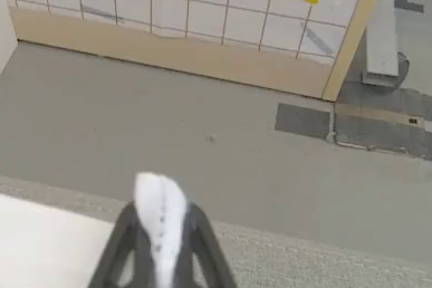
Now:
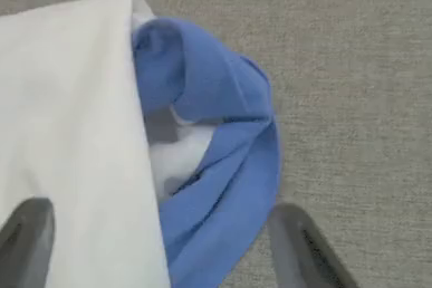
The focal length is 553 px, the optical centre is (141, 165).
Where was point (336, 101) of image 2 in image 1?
out of view
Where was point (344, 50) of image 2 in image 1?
out of view
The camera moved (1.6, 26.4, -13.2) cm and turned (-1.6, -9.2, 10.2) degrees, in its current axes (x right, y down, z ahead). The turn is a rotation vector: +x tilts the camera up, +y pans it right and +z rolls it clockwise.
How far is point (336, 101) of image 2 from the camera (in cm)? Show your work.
Same point in image 1: out of view, so can't triangulate
Estimated depth ≈ 21.0 cm
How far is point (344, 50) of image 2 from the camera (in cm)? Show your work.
Same point in image 1: out of view, so can't triangulate
Estimated depth ≈ 22.2 cm
